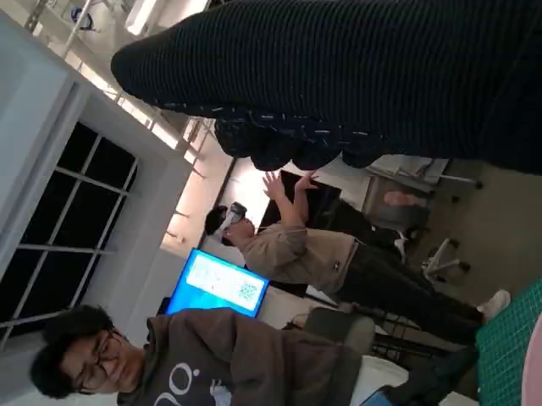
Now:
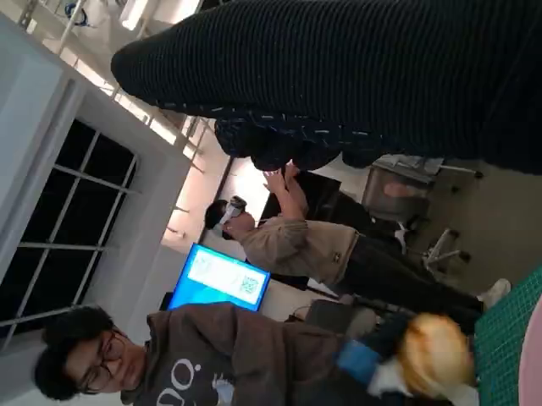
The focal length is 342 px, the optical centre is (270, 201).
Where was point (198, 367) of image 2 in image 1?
[197, 372]
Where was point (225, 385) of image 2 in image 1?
[223, 392]
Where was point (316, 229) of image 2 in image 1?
[315, 237]
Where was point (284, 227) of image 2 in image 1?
[284, 233]
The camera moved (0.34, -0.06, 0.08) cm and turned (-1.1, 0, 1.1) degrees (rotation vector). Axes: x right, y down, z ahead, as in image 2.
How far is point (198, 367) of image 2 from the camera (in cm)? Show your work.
Match in image 1: (197, 372)
Lens distortion: small
With the camera's turn undone = (197, 372) rotated by (1.1, 0, -1.1) degrees = (201, 365)
Disparity in x = 201 - 198 = 3 px, too small to triangulate
Depth ≈ 80.5 cm
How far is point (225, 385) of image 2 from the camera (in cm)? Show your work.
Match in image 1: (223, 392)
Lens distortion: small
With the camera's turn undone = (223, 392) rotated by (1.1, 0, -1.1) degrees = (227, 384)
Disparity in x = 227 - 225 = 2 px, too small to triangulate
Depth ≈ 78.1 cm
